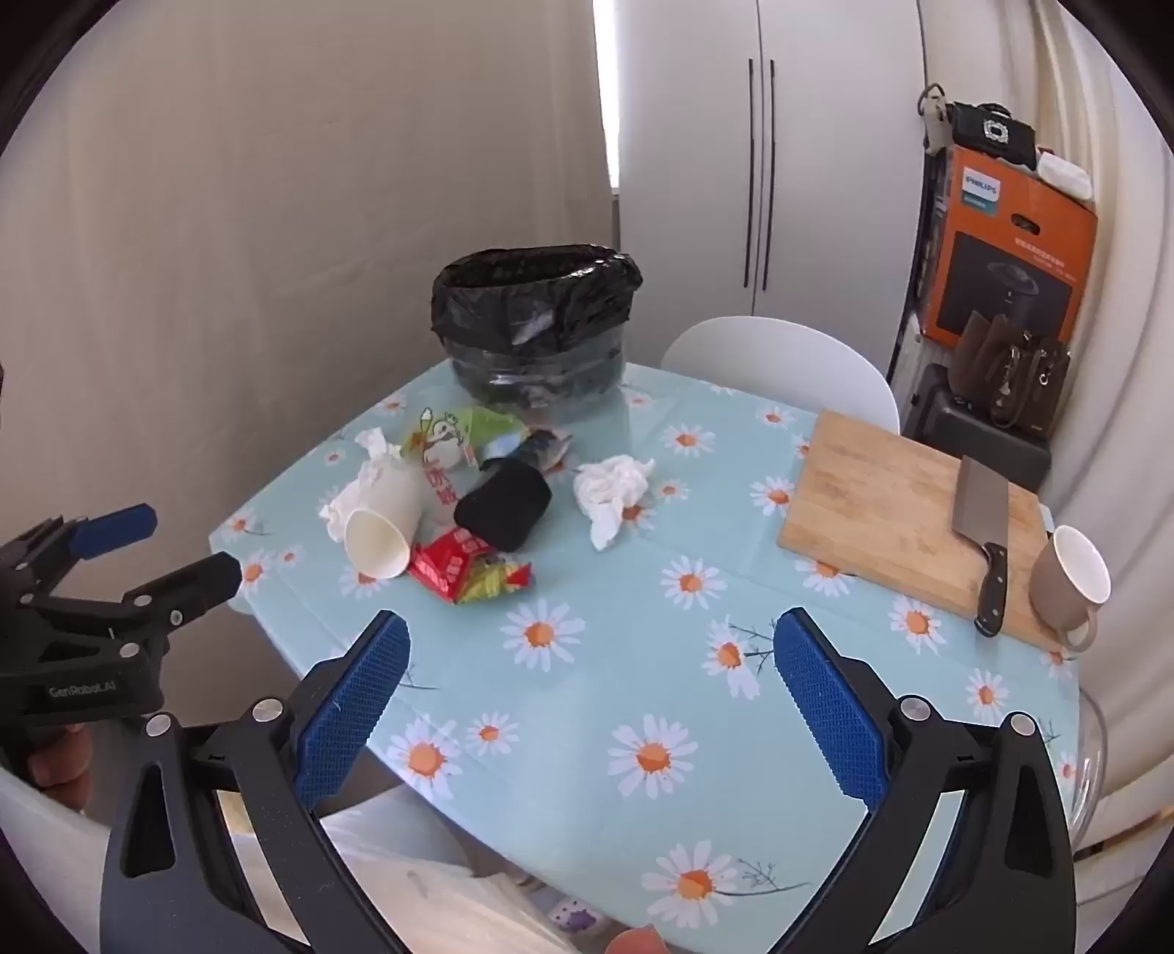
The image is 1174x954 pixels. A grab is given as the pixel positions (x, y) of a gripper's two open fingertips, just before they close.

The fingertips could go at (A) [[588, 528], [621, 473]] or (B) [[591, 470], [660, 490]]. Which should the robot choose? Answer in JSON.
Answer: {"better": "B", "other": "slips"}

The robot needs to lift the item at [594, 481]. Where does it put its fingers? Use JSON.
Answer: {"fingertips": [[571, 484], [643, 515]]}

